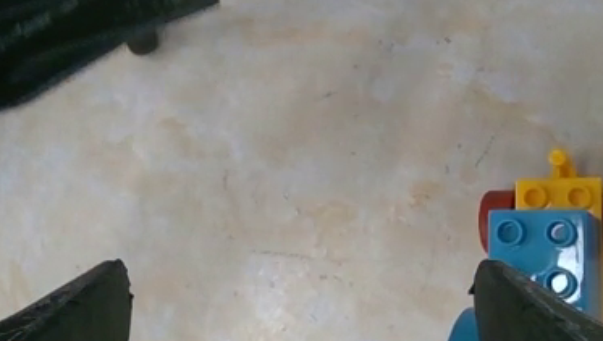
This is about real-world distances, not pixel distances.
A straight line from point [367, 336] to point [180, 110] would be 166 mm long.
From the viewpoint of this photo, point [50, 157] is 442 mm away.
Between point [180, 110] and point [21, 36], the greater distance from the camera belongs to point [180, 110].
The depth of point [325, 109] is 349 mm.
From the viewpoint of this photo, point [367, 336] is 320 mm away.
